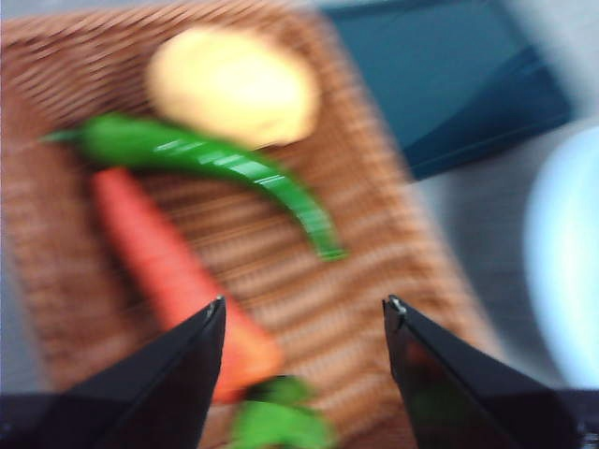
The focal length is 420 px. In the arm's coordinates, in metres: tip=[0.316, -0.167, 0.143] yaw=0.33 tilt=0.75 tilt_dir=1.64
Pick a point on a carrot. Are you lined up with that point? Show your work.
Carrot: pixel (164, 262)
Where the gripper would land if it went straight down: (265, 340)
Gap right in the image ≈ -0.054 m
Gap up in the image ≈ 0.040 m
Image right, in the arm's axes = (cos(yaw), sin(yaw)) = (cos(0.33), sin(0.33)) = (0.946, 0.324)
Image up, in the arm's axes = (-sin(yaw), cos(yaw)) = (-0.324, 0.946)
Move = gap right × image right + gap up × image up = -0.054 × (0.946, 0.324) + 0.040 × (-0.324, 0.946) = (-0.064, 0.020) m
New position = tip + move = (0.316, -0.167) + (-0.064, 0.020) = (0.252, -0.147) m
Distance to move = √((-0.064)² + 0.020²) = 0.067 m
Lined up (within 0.02 m)? 0.067 ≥ 0.02, so no
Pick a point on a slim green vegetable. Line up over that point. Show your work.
Slim green vegetable: pixel (214, 164)
Where the gripper would land if it went straight down: (265, 340)
Gap right in the image ≈ -0.032 m
Gap up in the image ≈ 0.101 m
Image right, in the arm's axes = (cos(yaw), sin(yaw)) = (cos(0.33), sin(0.33)) = (0.946, 0.324)
Image up, in the arm's axes = (-sin(yaw), cos(yaw)) = (-0.324, 0.946)
Move = gap right × image right + gap up × image up = -0.032 × (0.946, 0.324) + 0.101 × (-0.324, 0.946) = (-0.063, 0.085) m
New position = tip + move = (0.316, -0.167) + (-0.063, 0.085) = (0.253, -0.082) m
Distance to move = √((-0.063)² + 0.085²) = 0.106 m
Lined up to begin with (within 0.02 m)? 0.106 ≥ 0.02, so no
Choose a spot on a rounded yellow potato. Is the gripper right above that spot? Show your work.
Rounded yellow potato: pixel (234, 84)
Where the gripper would land if it went straight down: (265, 340)
Gap right in the image ≈ -0.025 m
Gap up in the image ≈ 0.132 m
Image right, in the arm's axes = (cos(yaw), sin(yaw)) = (cos(0.33), sin(0.33)) = (0.946, 0.324)
Image up, in the arm's axes = (-sin(yaw), cos(yaw)) = (-0.324, 0.946)
Move = gap right × image right + gap up × image up = -0.025 × (0.946, 0.324) + 0.132 × (-0.324, 0.946) = (-0.066, 0.117) m
New position = tip + move = (0.316, -0.167) + (-0.066, 0.117) = (0.250, -0.050) m
Distance to move = √((-0.066)² + 0.117²) = 0.134 m
Lined up (within 0.02 m)? 0.134 ≥ 0.02, so no
